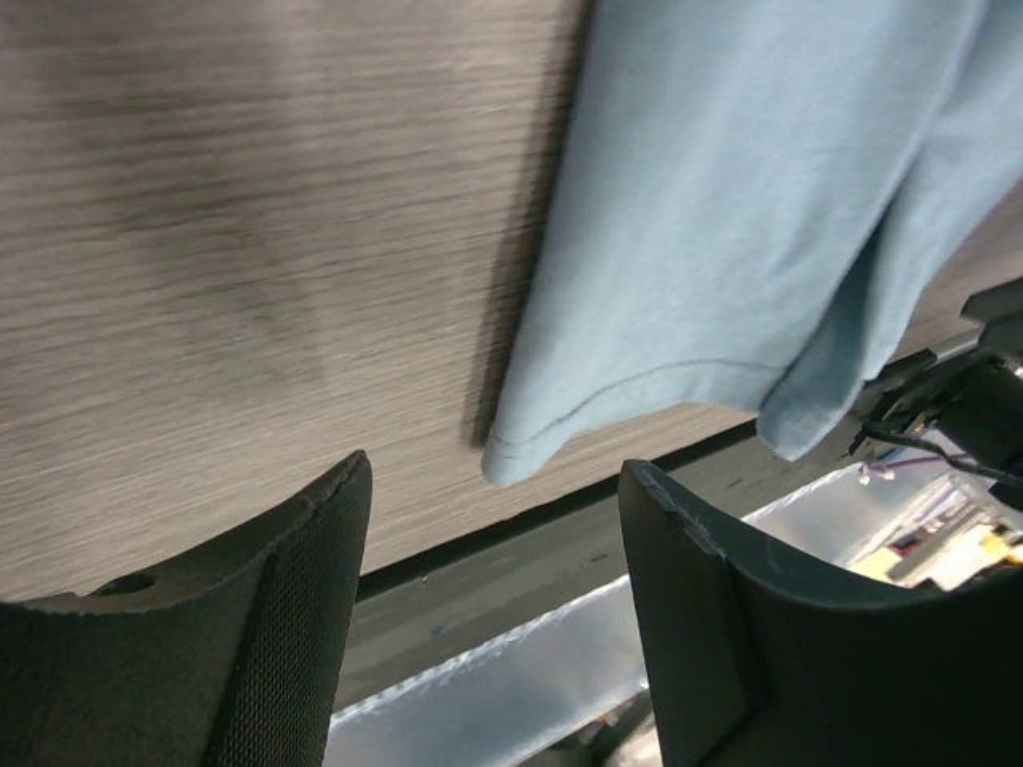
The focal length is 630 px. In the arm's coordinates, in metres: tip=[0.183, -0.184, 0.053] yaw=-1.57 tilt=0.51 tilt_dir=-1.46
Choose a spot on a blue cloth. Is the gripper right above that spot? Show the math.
Blue cloth: at (779, 166)
Spot straight below the gripper: (427, 357)
Offset right in the image ≈ 0.106 m
Offset up in the image ≈ 0.036 m
Image right, in the arm's axes = (cos(yaw), sin(yaw)) = (cos(-1.57), sin(-1.57)) = (0.001, -1.000)
Image up, in the arm's axes = (-sin(yaw), cos(yaw)) = (1.000, 0.001)
Move = offset right * image right + offset up * image up = 0.106 * (0.001, -1.000) + 0.036 * (1.000, 0.001) = (0.036, -0.106) m
New position = tip + move = (0.183, -0.184) + (0.036, -0.106) = (0.219, -0.290) m
Distance to move = sqrt(0.036^2 + (-0.106)^2) = 0.112 m
Lined up (within 0.02 m)? 0.112 >= 0.02, so no
